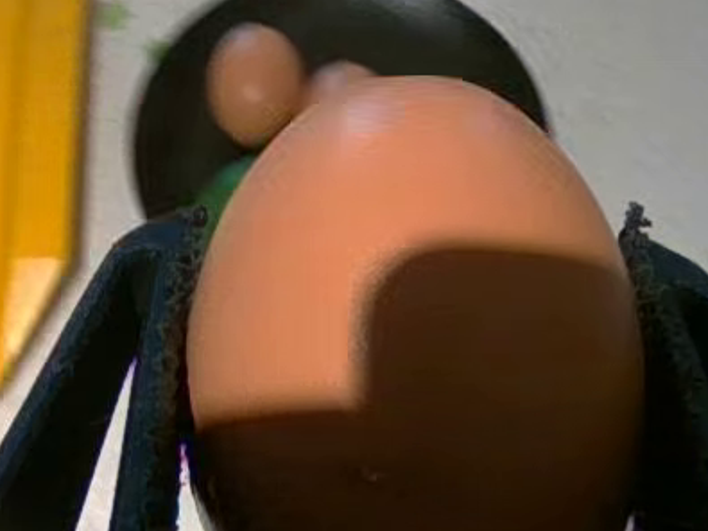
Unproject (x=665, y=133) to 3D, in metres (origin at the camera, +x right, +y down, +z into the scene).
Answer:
(0.155, -0.065, 0.591)

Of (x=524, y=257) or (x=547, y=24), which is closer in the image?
(x=524, y=257)

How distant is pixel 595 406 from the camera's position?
0.305 ft

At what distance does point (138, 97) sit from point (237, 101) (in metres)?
0.054

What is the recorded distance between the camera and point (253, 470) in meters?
0.092

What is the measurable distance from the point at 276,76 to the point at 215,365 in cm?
44.6

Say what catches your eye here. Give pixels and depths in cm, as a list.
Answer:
- egg [413, 391]: 8.8 cm

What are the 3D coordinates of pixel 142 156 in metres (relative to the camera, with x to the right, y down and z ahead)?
(-0.100, -0.050, 0.543)

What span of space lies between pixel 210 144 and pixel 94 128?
0.208ft

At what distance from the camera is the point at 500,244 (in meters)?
0.093

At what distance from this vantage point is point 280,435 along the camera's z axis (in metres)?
0.089

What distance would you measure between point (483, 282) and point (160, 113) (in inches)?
18.80

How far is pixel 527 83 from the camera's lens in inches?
22.42

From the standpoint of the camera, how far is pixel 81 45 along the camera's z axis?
0.556 m

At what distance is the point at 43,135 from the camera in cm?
53.3

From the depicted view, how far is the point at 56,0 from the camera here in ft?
1.831
